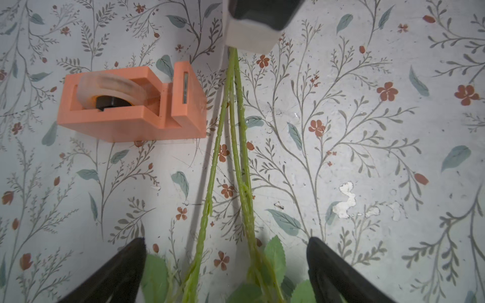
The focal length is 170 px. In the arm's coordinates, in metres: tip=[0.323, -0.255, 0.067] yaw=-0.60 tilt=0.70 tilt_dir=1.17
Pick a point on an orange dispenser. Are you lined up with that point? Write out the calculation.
Orange dispenser: at (140, 120)
Spot straight below the gripper: (241, 224)
Gap right in the picture ≈ -0.067 m
Gap up in the picture ≈ 0.075 m
Picture right, in the arm's axes = (cos(yaw), sin(yaw)) = (cos(-0.60), sin(-0.60)) = (0.825, -0.565)
Picture up, in the arm's axes = (-sin(yaw), cos(yaw)) = (0.565, 0.825)
Move = gap right × picture right + gap up × picture up = -0.067 × (0.825, -0.565) + 0.075 × (0.565, 0.825) = (-0.013, 0.100) m
Goal = tip + move = (0.323, -0.255) + (-0.013, 0.100) = (0.310, -0.155) m
Length of the move = √((-0.013)² + 0.100²) = 0.101 m
Lined up (within 0.02 m)? 0.101 ≥ 0.02, so no
